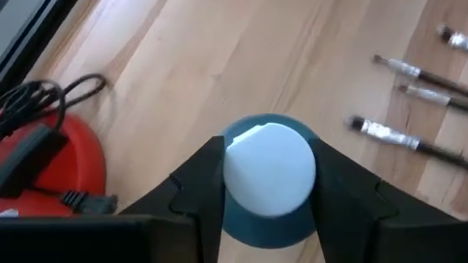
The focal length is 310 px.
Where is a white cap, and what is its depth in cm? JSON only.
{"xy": [270, 168], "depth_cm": 8.8}
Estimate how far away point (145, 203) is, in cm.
6.3
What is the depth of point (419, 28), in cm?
26.3
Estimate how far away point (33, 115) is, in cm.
25.8
